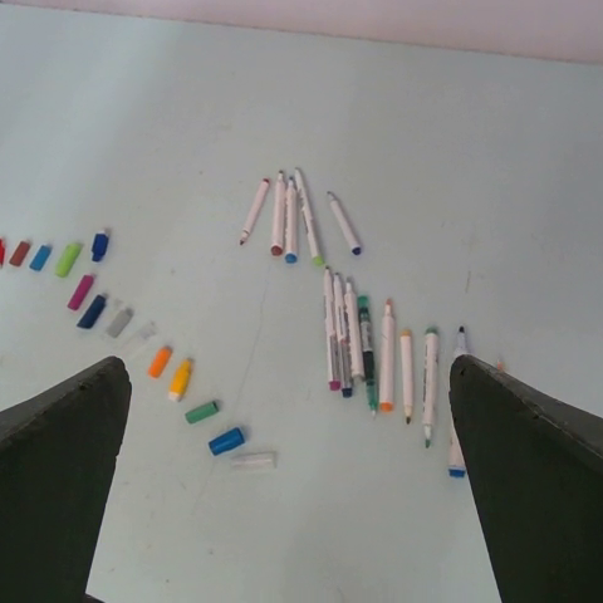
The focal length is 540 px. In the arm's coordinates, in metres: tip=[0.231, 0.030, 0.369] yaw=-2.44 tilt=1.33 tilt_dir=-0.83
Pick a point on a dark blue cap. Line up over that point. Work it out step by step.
Dark blue cap: pixel (225, 442)
Spot straight below the gripper: (367, 499)
Gap right in the picture ≈ -0.128 m
Gap up in the picture ≈ 0.052 m
Picture right, in the arm's axes = (cos(yaw), sin(yaw)) = (cos(-2.44), sin(-2.44)) = (-0.764, -0.645)
Picture up, in the arm's axes = (-sin(yaw), cos(yaw)) = (0.645, -0.764)
Move = gap right × picture right + gap up × picture up = -0.128 × (-0.764, -0.645) + 0.052 × (0.645, -0.764) = (0.131, 0.043) m
Target = tip + move = (0.231, 0.030) + (0.131, 0.043) = (0.362, 0.073) m
Length of the move = √(0.131² + 0.043²) = 0.138 m
Already lined up (within 0.02 m)? 0.138 ≥ 0.02, so no
